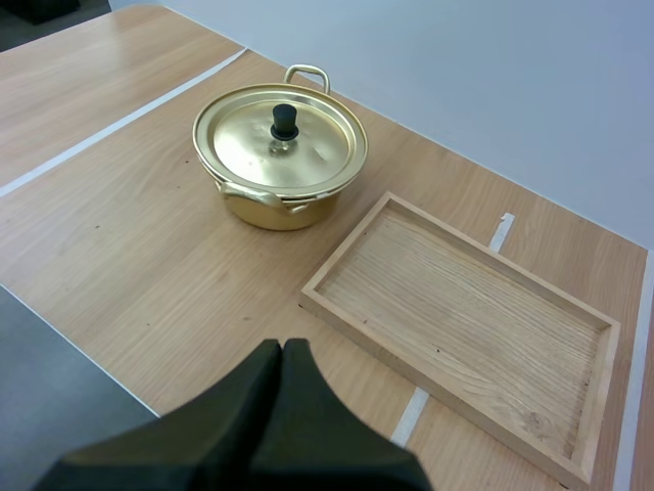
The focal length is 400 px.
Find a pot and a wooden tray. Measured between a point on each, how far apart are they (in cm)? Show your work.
Pot: at (282, 147), depth: about 37.5 cm
Wooden tray: at (498, 343), depth: about 35.9 cm
Offset in the image plane: about 26.9 cm
Depth offset = 37.5 - 35.9 = 1.6 cm
Total distance = sqrt(offset in the image plane^2 + depth offset^2) = sqrt(26.9^2 + 1.6^2) = 26.9 cm
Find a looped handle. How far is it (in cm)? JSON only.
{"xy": [308, 69], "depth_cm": 43.6}
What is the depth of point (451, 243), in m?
0.417
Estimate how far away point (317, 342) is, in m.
0.346
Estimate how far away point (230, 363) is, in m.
0.326
